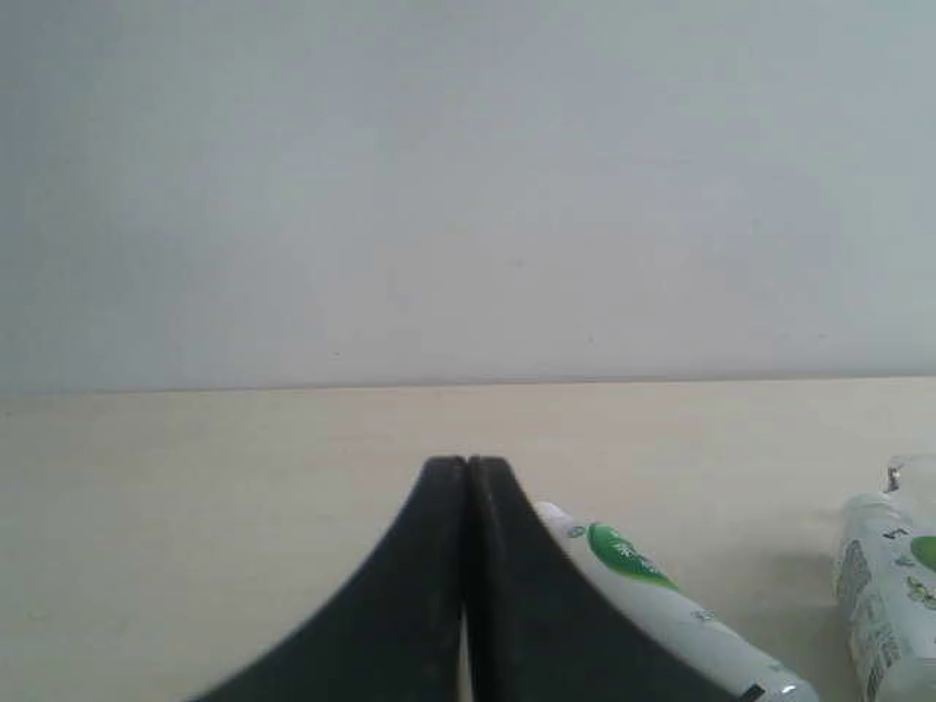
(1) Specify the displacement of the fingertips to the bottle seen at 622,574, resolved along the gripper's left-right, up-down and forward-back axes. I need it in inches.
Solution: right by 3.0 inches, down by 6.9 inches, forward by 7.7 inches
